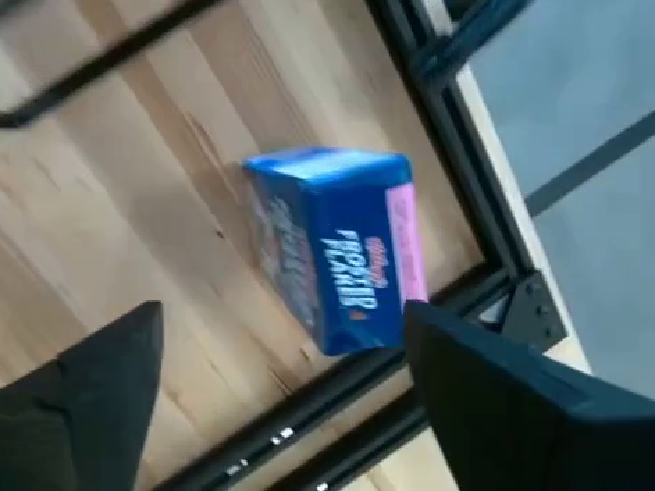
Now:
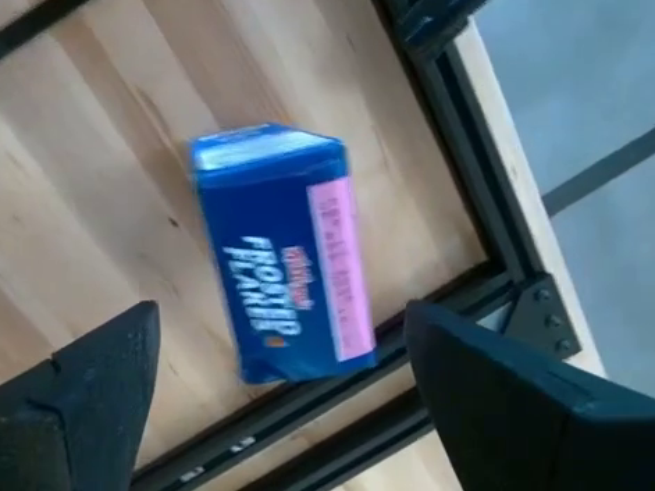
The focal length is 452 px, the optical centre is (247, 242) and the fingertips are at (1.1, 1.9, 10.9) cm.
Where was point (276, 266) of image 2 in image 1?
[360, 253]
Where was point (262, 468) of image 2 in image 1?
[294, 461]
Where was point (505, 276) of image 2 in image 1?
[502, 273]
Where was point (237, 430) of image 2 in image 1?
[274, 423]
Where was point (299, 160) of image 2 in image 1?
[379, 170]
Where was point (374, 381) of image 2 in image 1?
[395, 372]
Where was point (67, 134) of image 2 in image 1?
[129, 158]
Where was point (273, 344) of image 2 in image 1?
[355, 317]
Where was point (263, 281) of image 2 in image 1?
[350, 265]
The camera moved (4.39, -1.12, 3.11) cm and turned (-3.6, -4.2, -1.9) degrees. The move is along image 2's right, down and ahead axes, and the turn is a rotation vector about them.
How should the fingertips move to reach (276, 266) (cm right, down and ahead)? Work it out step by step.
In image 1: (360, 253)
Lens distortion: small
With the camera's turn undone = (360, 253) rotated by (3.6, 4.2, 1.9) degrees = (396, 229)
Parallax in x = 396 - 276 = 120 px
Pixels from centre = 396 - 247 = 149 px
Depth = (focal length * move right - pixels from centre * move ahead) / parallax = (452 * 4.39 - 149 * 3.11) / 120 = (1984.28 - 463.39) / 120 = 1520.89 / 120 = 12.7 cm
Right of the camera = (x - centre x) * depth / focal length = (276 - 247) * 12.7 / 452 = 0.8 cm
Down from the camera = (y - centre y) * depth / focal length = (266 - 242) * 12.7 / 452 = 0.7 cm
From the fingertips = (right, down, depth) - fingertips = (0.8, 0.7, 12.7) - (1.1, 1.9, 10.9) = (-0.3, -1.2, 1.8) cm
Between the fingers? no
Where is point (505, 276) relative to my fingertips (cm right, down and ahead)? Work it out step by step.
In image 1: (502, 273)
Lens distortion: small
With the camera's turn undone = (502, 273) rotated by (3.6, 4.2, 1.9) degrees = (546, 255)
Parallax in x = 546 - 505 = 41 px
Pixels from centre = 546 - 247 = 299 px
Depth = (focal length * move right - pixels from centre * move ahead) / parallax = (452 * 4.39 - 299 * 3.11) / 41 = (1984.28 - 929.89) / 41 = 1054.39 / 41 = 25.7 cm
Right of the camera ≈ 14.9 cm
Down from the camera ≈ 1.9 cm
From the fingertips = (right, down, depth) - fingertips = (14.9, 1.9, 25.7) - (1.1, 1.9, 10.9) = (13.8, 0.0, 14.8) cm
Between the fingers? no
